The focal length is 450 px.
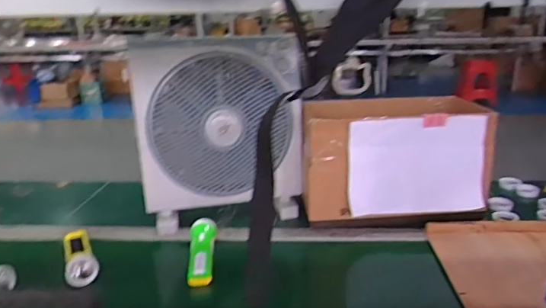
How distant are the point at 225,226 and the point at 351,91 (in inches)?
26.87

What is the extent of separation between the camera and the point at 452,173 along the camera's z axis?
42.80 inches

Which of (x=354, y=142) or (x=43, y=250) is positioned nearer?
(x=43, y=250)

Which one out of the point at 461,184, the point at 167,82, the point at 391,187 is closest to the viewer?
the point at 167,82

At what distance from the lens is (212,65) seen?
0.991m

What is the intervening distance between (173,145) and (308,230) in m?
0.368

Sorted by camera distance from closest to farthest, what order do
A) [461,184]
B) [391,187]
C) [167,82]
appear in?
[167,82] → [461,184] → [391,187]

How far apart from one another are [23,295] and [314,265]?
626 mm

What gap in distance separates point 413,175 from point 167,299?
69.8cm

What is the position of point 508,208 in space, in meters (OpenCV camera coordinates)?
(0.606, 0.140, 1.126)

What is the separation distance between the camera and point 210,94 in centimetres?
100.9

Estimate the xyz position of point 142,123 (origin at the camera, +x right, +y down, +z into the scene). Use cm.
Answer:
(-28.7, -6.6, 99.0)

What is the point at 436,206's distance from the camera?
118.7cm

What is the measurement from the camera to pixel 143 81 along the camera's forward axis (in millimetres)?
967

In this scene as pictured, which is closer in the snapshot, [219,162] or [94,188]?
[219,162]

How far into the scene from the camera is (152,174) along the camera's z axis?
102.8 cm

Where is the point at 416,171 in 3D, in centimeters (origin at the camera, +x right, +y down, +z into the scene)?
(38.4, 4.8, 118.2)

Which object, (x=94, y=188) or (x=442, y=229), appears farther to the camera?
(x=94, y=188)

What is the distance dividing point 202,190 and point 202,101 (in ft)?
0.686

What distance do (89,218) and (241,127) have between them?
2.033 ft

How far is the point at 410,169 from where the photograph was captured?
1.184 metres

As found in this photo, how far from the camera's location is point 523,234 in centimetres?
99.6

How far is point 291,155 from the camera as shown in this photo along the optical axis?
1.108 m
